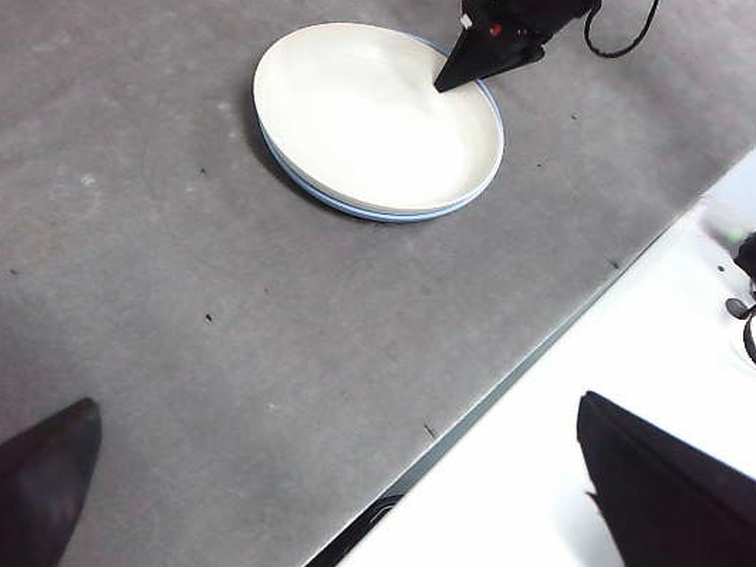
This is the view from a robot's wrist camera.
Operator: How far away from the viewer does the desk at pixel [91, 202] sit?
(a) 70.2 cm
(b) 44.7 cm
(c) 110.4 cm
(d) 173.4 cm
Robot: (b)
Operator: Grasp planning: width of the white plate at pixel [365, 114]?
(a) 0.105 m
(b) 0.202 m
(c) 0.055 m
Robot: (b)
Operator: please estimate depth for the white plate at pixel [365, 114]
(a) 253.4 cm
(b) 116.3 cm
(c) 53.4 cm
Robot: (c)
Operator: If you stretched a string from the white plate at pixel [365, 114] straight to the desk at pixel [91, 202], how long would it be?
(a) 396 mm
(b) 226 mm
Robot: (b)
